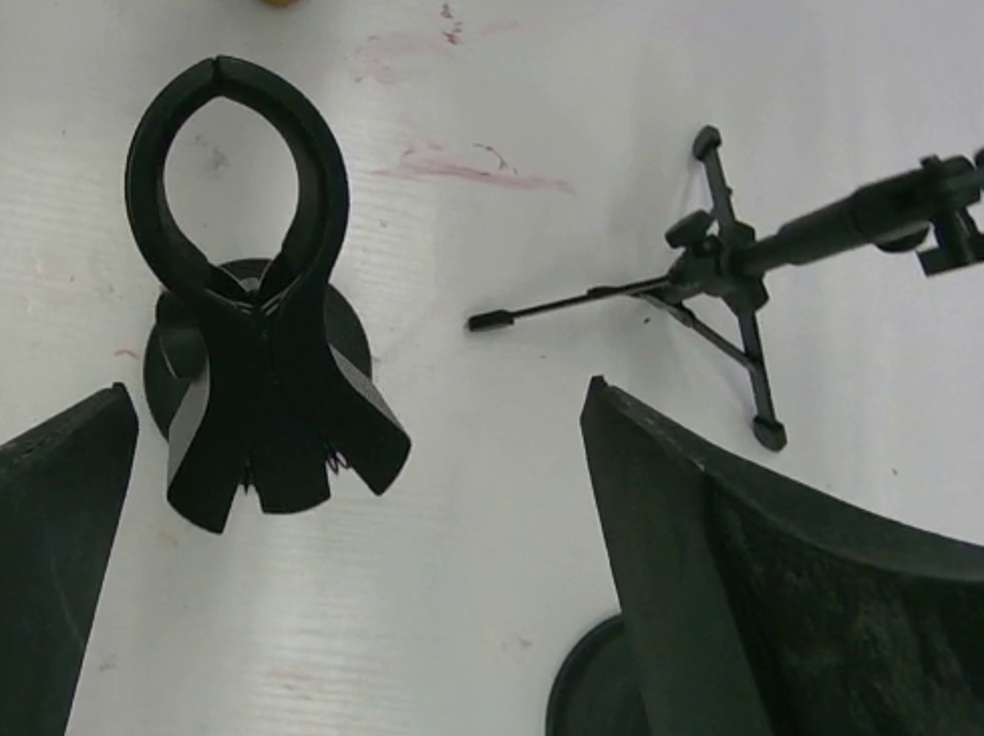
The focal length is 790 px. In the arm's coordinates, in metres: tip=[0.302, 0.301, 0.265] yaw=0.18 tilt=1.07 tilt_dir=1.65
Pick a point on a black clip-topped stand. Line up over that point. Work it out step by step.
Black clip-topped stand: pixel (256, 348)
Spot straight below the gripper: (342, 414)
Gap right in the picture ≈ -0.019 m
Gap up in the picture ≈ 0.013 m
Picture right, in the arm's axes = (cos(yaw), sin(yaw)) = (cos(0.18), sin(0.18)) = (0.984, 0.179)
Picture up, in the arm's axes = (-sin(yaw), cos(yaw)) = (-0.179, 0.984)
Move = gap right × picture right + gap up × picture up = -0.019 × (0.984, 0.179) + 0.013 × (-0.179, 0.984) = (-0.021, 0.009) m
New position = tip + move = (0.302, 0.301) + (-0.021, 0.009) = (0.281, 0.310) m
Distance to move = √((-0.021)² + 0.009²) = 0.023 m
Lined up before the move (within 0.02 m)? 0.023 ≥ 0.02, so no
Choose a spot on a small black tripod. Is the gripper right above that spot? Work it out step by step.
Small black tripod: pixel (892, 214)
Spot straight below the gripper: (342, 414)
Gap right in the picture ≈ 0.185 m
Gap up in the picture ≈ 0.066 m
Picture right, in the arm's axes = (cos(yaw), sin(yaw)) = (cos(0.18), sin(0.18)) = (0.984, 0.179)
Picture up, in the arm's axes = (-sin(yaw), cos(yaw)) = (-0.179, 0.984)
Move = gap right × picture right + gap up × picture up = 0.185 × (0.984, 0.179) + 0.066 × (-0.179, 0.984) = (0.170, 0.098) m
New position = tip + move = (0.302, 0.301) + (0.170, 0.098) = (0.472, 0.399) m
Distance to move = √(0.170² + 0.098²) = 0.196 m
Lined up (within 0.02 m)? 0.196 ≥ 0.02, so no
